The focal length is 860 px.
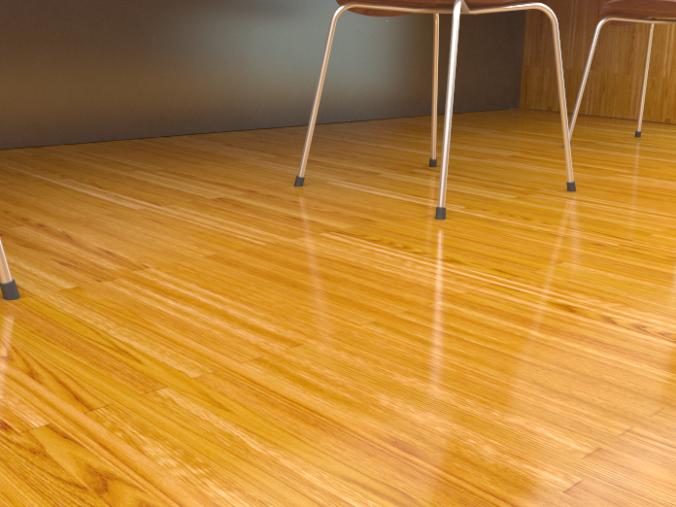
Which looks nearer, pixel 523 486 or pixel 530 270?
pixel 523 486

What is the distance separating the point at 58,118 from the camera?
2.10 meters

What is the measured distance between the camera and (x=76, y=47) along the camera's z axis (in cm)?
210

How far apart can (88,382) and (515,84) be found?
9.47ft

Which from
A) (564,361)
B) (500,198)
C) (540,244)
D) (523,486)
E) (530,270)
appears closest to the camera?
(523,486)

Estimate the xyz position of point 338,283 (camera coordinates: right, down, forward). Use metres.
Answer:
(0.00, 0.04, 1.07)

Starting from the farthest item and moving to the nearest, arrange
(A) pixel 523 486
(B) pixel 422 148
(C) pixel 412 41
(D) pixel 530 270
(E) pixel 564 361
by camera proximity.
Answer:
(C) pixel 412 41, (B) pixel 422 148, (D) pixel 530 270, (E) pixel 564 361, (A) pixel 523 486

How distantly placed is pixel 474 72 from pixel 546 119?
0.35 m

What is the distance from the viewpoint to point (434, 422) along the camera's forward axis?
703 mm

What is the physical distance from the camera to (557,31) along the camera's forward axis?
5.28ft

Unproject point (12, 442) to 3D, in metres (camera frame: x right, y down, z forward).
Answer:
(-0.24, 0.14, 0.66)

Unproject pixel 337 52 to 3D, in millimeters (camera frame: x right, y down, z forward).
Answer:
(-1, -633, 2693)

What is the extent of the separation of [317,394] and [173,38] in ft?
5.67

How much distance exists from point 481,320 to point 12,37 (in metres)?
1.49

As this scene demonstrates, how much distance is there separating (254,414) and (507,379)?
24cm

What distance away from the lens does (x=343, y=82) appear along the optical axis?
2.73m

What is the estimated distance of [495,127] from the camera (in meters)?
2.75

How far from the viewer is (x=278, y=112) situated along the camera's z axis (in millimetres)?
2576

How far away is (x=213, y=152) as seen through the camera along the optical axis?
2.07 meters

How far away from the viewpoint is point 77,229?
4.26ft

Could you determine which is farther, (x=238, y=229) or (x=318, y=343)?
(x=238, y=229)

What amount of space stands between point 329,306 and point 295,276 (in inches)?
4.9

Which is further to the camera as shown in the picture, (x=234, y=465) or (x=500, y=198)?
(x=500, y=198)
